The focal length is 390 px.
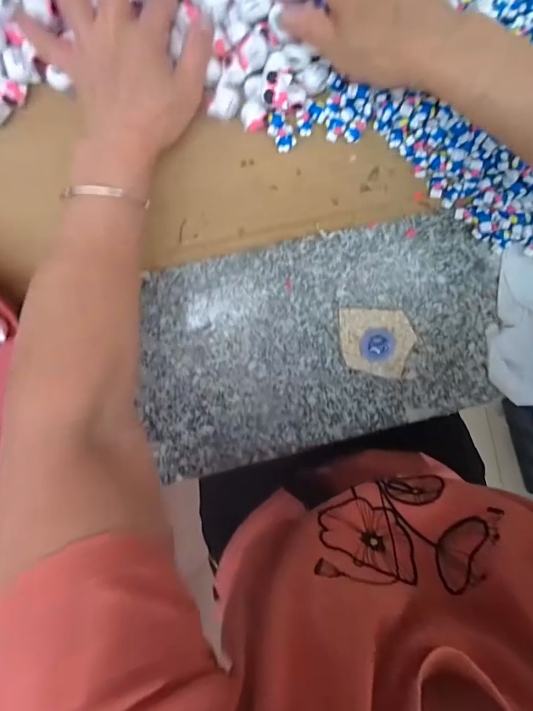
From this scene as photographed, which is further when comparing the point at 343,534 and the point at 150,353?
the point at 150,353

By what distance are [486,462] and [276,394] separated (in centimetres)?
107.6

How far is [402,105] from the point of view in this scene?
11.32 inches

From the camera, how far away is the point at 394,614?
22.0cm

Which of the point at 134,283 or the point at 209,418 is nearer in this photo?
the point at 134,283

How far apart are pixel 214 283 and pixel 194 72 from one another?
0.550ft

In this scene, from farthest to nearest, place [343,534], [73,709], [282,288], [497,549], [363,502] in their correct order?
[282,288]
[363,502]
[343,534]
[497,549]
[73,709]

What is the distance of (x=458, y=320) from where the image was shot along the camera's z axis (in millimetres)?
355

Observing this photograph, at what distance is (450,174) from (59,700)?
1.281 ft

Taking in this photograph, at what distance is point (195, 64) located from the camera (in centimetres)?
27.2

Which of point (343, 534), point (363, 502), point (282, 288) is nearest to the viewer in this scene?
point (343, 534)

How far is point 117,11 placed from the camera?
25.3 centimetres

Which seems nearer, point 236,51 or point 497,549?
point 497,549

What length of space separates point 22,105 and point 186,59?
145 millimetres

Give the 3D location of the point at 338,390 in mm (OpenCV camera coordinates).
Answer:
(69, 30, 367)

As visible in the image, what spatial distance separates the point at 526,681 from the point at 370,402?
0.693ft

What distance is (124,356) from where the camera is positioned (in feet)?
0.86

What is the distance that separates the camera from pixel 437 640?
0.684ft

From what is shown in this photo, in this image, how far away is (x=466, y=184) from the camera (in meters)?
0.31

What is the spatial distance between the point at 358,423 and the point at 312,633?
0.19m

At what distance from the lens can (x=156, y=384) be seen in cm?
36.7

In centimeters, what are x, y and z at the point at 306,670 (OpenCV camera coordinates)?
(2.0, 14.1, 19.7)

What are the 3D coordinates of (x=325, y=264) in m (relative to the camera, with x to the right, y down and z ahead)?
(0.055, -0.085, 0.346)
